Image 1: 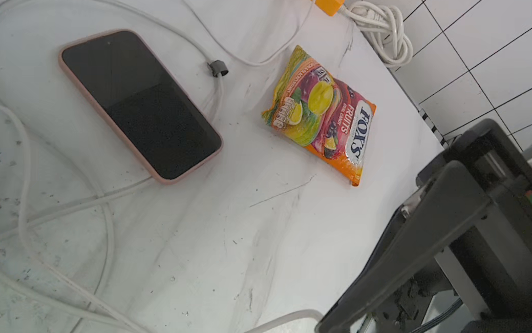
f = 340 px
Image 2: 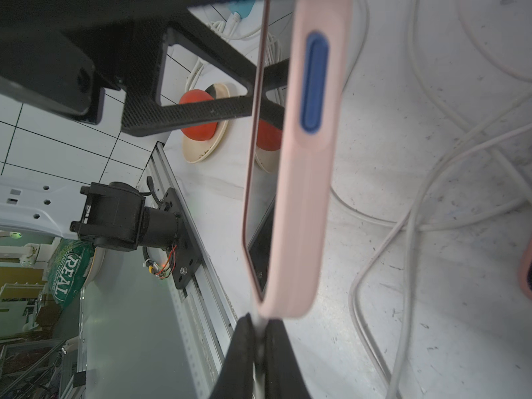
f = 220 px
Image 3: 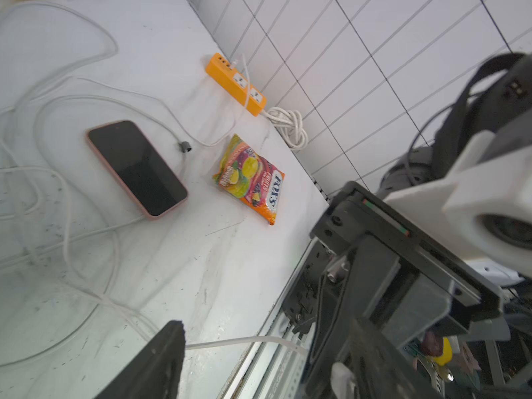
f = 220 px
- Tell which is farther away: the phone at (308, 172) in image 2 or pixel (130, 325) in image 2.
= pixel (130, 325) in image 2
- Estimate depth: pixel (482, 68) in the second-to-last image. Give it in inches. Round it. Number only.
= 7
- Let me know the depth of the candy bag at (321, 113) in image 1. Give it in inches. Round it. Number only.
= 17
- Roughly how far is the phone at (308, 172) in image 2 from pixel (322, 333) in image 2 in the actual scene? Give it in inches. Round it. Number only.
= 8
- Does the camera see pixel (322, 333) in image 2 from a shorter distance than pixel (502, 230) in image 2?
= nope
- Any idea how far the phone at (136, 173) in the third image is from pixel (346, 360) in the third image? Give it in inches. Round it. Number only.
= 13
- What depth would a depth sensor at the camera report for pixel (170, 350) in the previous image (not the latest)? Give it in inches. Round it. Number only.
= 14
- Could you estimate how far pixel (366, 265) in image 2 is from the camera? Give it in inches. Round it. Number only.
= 7
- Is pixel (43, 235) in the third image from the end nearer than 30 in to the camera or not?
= yep
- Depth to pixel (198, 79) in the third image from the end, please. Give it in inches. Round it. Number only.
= 16
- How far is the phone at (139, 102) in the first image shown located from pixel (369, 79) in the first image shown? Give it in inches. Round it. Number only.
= 14
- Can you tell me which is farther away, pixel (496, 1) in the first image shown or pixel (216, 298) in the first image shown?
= pixel (496, 1) in the first image shown
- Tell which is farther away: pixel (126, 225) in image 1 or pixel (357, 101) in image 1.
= pixel (357, 101) in image 1
